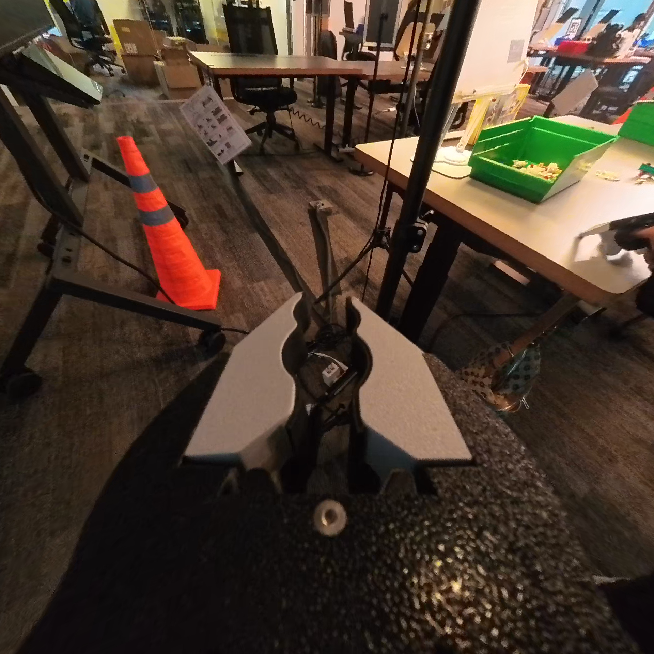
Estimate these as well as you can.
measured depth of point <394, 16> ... 1.92 m.
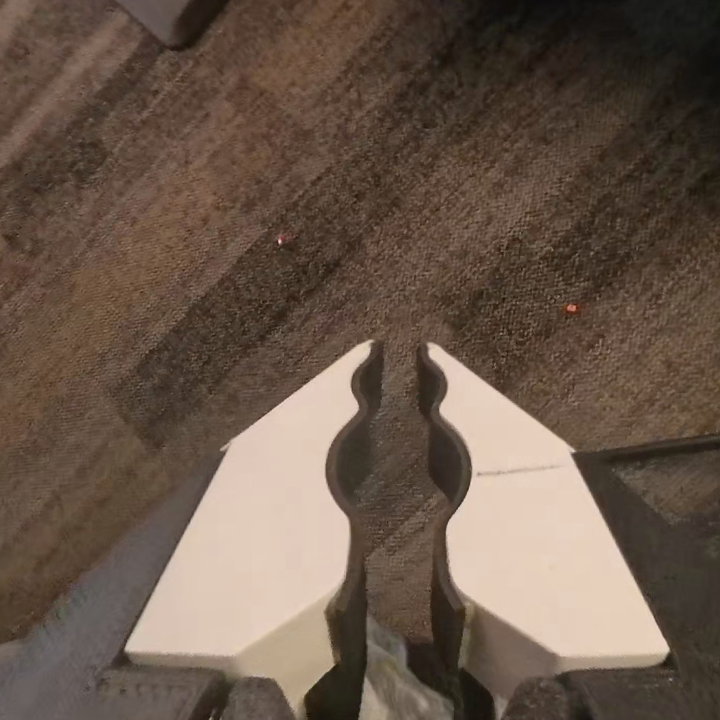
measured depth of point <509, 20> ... 0.87 m.
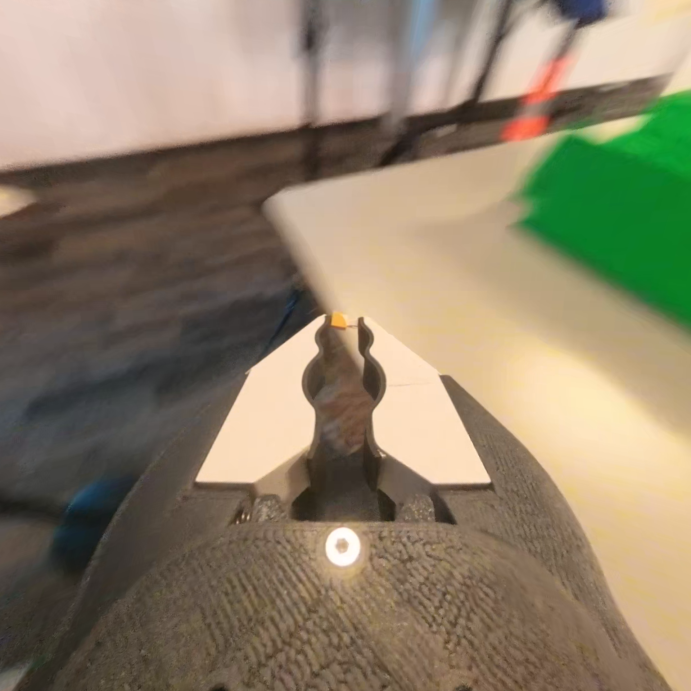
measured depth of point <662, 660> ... 0.14 m.
